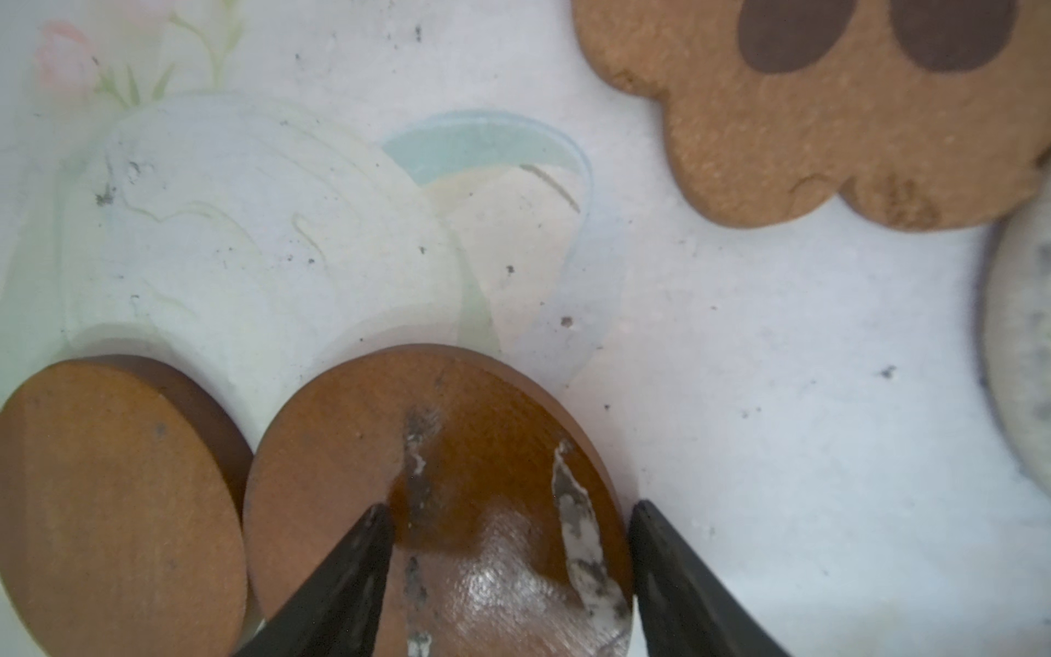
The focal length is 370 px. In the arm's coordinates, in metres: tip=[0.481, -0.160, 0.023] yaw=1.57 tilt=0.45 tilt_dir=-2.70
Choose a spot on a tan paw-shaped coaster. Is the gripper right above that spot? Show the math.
Tan paw-shaped coaster: at (881, 101)
Spot straight below the gripper: (509, 530)
Offset right in the picture ≈ 0.078 m
Offset up in the picture ≈ 0.092 m
Picture right, in the arm's axes = (cos(yaw), sin(yaw)) = (cos(1.57), sin(1.57)) = (0.001, 1.000)
Picture up, in the arm's axes = (-sin(yaw), cos(yaw)) = (-1.000, 0.001)
Move = offset right × picture right + offset up × picture up = 0.078 × (0.001, 1.000) + 0.092 × (-1.000, 0.001) = (-0.092, 0.078) m
New position = tip + move = (0.481, -0.160) + (-0.092, 0.078) = (0.389, -0.082) m
Distance to move = √((-0.092)² + 0.078²) = 0.121 m
Lined up (within 0.02 m)? 0.121 ≥ 0.02, so no
